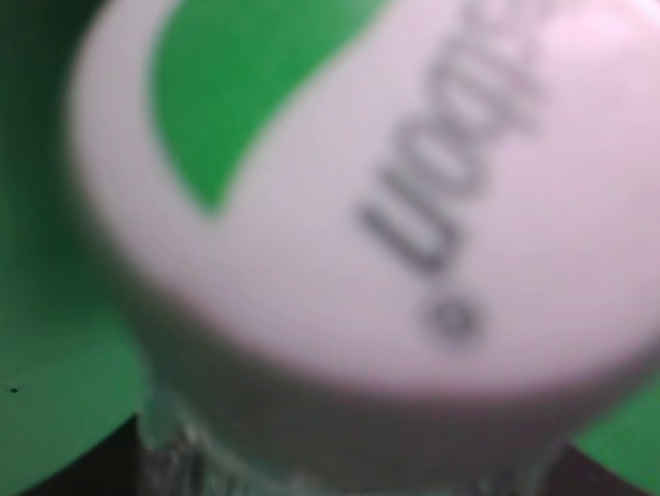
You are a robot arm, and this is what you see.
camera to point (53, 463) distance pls 13.9 in.
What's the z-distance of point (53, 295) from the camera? 15.7 in.
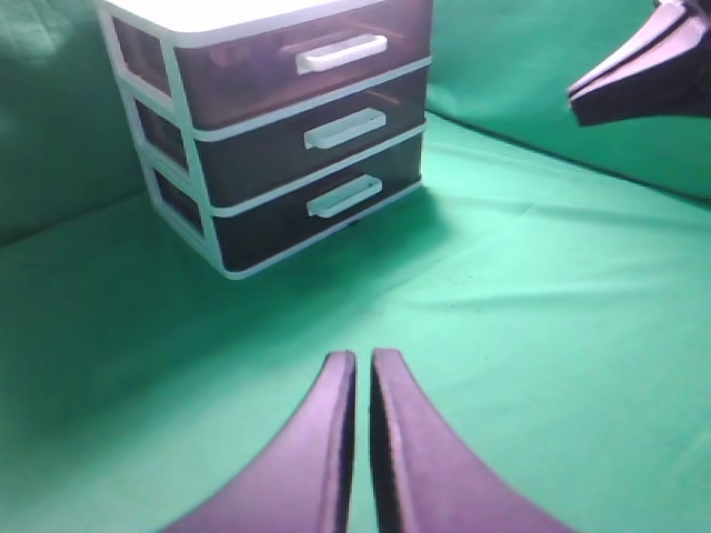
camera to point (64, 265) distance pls 27.0 in.
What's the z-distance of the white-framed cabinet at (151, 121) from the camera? 26.3 in.
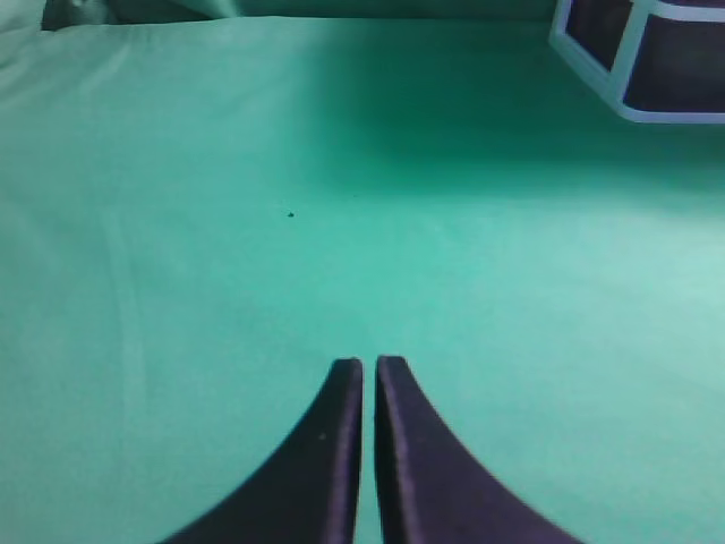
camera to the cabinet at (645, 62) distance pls 20.0 in.
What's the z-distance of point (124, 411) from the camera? 10.3 in.
